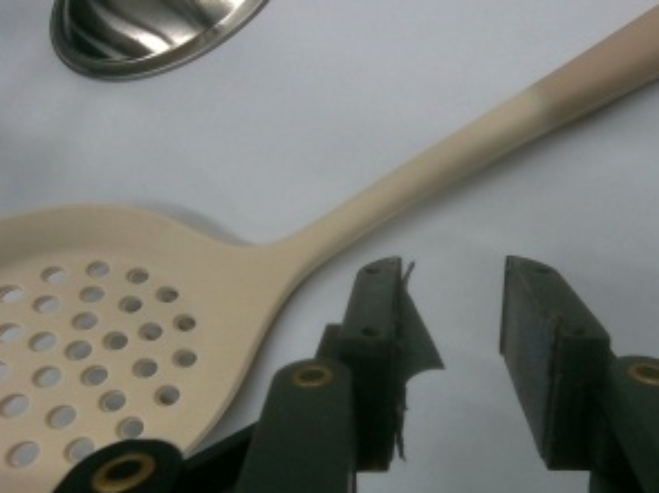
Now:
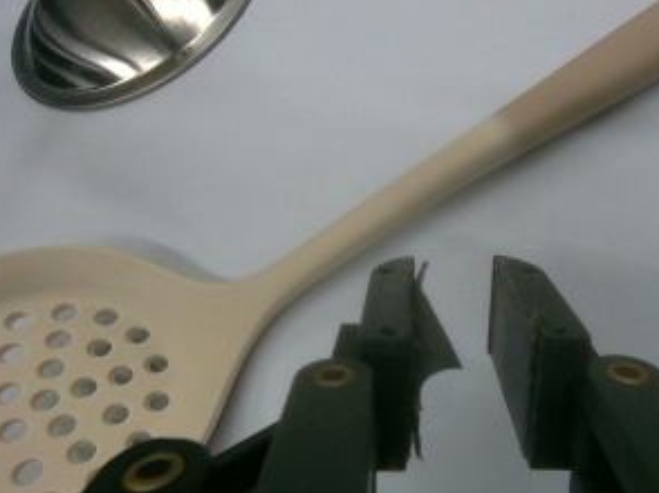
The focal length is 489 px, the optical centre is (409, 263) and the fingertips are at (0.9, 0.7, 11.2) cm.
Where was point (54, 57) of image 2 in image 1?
[92, 29]
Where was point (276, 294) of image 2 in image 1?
[303, 260]
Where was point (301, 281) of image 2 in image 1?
[328, 246]
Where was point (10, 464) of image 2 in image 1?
[45, 409]
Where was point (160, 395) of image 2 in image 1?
[187, 352]
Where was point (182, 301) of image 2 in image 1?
[212, 263]
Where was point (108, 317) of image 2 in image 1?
[140, 275]
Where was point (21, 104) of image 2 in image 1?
[59, 72]
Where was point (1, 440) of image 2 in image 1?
[36, 385]
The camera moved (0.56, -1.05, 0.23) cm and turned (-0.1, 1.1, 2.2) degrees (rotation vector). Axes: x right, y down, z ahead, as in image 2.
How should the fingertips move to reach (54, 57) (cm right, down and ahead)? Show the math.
Match in image 1: (92, 29)
Lens distortion: small
With the camera's turn undone = (92, 29) rotated by (0.1, -1.1, -2.2) degrees = (69, 38)
Disparity in y = 38 − 57 = -19 px
Pixels from centre = 38 − 263 = -225 px
Depth = (focal length × move down − pixels from centre × move ahead) ÷ disparity = (489 × (-1.05) − (-225) × 0.23) ÷ (-19) = (-513.45 − (-51.75)) ÷ (-19) = -461.7 ÷ (-19) = 24.3 cm
Right of the camera ≈ -17.8 cm
Down from the camera ≈ -10.4 cm
From the fingertips = (right, down, depth) − fingertips = (-17.8, -10.4, 24.3) − (0.9, 0.7, 11.2) = (-18.7, -11.1, 13.1) cm
Between the fingers? no
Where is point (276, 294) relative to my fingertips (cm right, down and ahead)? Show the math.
Match in image 1: (303, 260)
Lens distortion: small
With the camera's turn undone = (303, 260) rotated by (0.1, -1.1, -2.2) degrees = (293, 263)
Disparity in y = 263 − 294 = -31 px
Pixels from centre = 263 − 263 = 0 px
Depth = (focal length × move down − pixels from centre × move ahead) ÷ disparity = (489 × (-1.05) − 0 × 0.23) ÷ (-31) = (-513.45 − 0) ÷ (-31) = -513.45 ÷ (-31) = 16.6 cm
Right of the camera = (x − centre x) × depth ÷ focal length = (276 − 409) × 16.6 ÷ 489 = -4.5 cm
Down from the camera = (y − centre y) × depth ÷ focal length = (294 − 263) × 16.6 ÷ 489 = 1.1 cm
From the fingertips = (right, down, depth) − fingertips = (-4.5, 1.1, 16.6) − (0.9, 0.7, 11.2) = (-5.4, 0.4, 5.4) cm
Between the fingers? no
